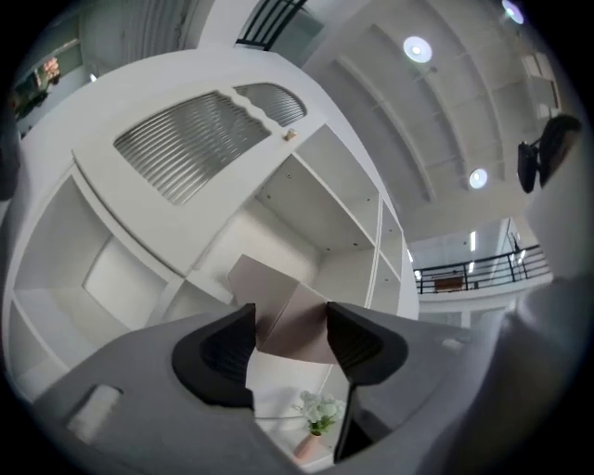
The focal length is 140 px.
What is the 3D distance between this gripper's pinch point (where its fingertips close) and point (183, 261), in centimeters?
14.5

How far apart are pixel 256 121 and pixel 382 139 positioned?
3.80 meters

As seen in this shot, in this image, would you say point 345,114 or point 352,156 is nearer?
point 352,156

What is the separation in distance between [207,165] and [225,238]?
0.890ft

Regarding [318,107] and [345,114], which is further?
[345,114]

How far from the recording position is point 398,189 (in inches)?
128.56

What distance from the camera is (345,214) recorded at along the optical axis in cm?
38.8

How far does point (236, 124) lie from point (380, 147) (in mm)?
3879

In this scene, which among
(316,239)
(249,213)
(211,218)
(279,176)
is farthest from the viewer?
(316,239)

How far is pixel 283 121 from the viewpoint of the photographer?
302 mm

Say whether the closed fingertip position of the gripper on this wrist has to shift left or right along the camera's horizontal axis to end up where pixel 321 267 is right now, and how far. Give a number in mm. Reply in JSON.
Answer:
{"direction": "right", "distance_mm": 103}

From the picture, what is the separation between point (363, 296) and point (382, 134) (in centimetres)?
383.2

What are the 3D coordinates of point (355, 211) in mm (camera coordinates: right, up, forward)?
(293, 119, 651)

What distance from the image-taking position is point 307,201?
409mm

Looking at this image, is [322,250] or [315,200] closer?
[315,200]

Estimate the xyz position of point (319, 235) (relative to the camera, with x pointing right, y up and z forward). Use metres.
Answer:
(0.089, 0.004, 0.520)

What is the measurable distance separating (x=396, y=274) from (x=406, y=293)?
1327mm

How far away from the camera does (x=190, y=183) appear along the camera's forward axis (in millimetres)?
162

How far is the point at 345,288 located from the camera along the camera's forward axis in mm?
429

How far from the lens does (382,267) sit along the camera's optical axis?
511 millimetres

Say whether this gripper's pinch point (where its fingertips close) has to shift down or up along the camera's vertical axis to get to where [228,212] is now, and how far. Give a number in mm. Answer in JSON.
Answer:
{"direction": "up", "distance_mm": 86}

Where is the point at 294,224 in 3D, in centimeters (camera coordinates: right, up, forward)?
(-0.5, 4.6, 52.8)

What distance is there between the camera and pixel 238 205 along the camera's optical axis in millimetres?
194

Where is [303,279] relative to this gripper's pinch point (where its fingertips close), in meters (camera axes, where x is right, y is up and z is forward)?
(0.020, -0.119, 0.429)

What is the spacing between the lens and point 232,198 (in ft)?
0.62

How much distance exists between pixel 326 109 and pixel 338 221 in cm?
159.1

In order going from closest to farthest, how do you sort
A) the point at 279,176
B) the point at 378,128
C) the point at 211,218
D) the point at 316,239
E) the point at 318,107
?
the point at 211,218 < the point at 279,176 < the point at 316,239 < the point at 318,107 < the point at 378,128
